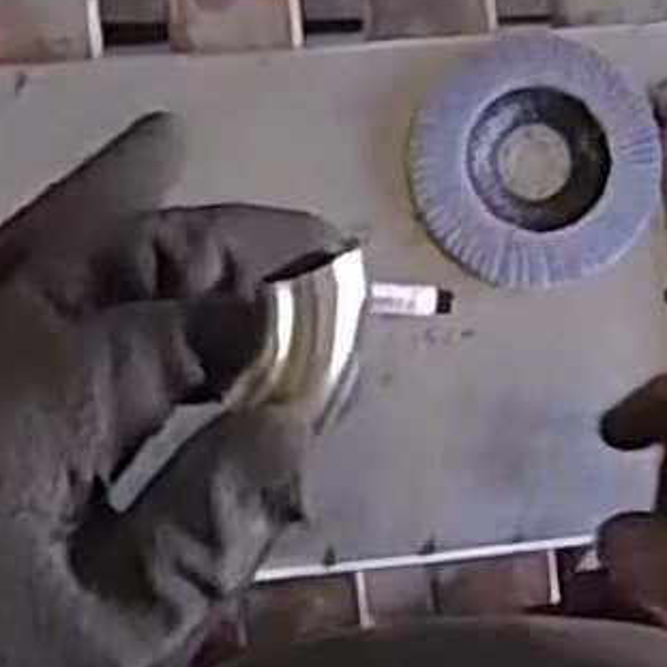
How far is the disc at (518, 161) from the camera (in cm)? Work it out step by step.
Edge pixels: (534, 30), (534, 290)
Real span ≈ 10.2 cm
Apparent span = 290 - 30 = 260 px
Focal length ≈ 1550 px
Depth = focal length · real span / apparent span = 1550 · 10.2 / 260 = 60.8 cm
